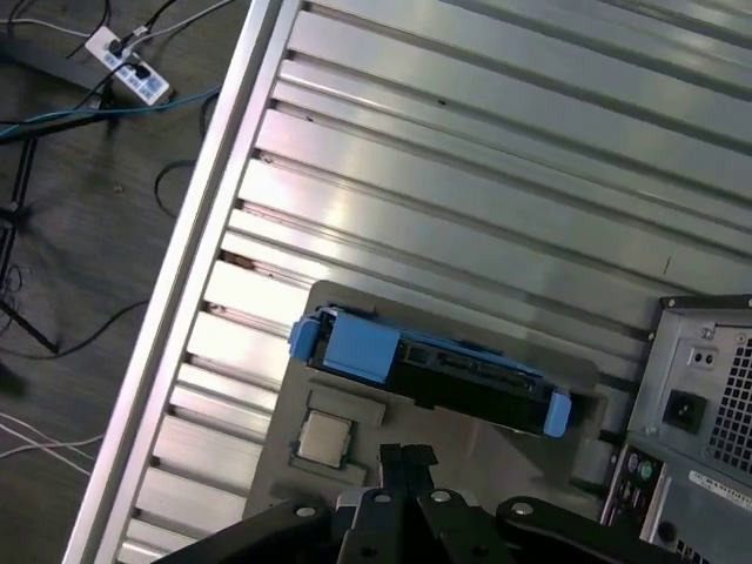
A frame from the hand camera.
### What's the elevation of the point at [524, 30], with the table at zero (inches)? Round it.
0 inches

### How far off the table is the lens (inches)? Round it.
14 inches

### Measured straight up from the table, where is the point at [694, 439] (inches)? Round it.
2 inches

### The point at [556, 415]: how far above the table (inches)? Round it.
7 inches

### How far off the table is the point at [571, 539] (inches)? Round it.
10 inches

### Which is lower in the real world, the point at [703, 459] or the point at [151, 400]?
The point at [151, 400]

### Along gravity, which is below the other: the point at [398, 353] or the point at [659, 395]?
The point at [659, 395]

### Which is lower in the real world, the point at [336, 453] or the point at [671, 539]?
The point at [336, 453]

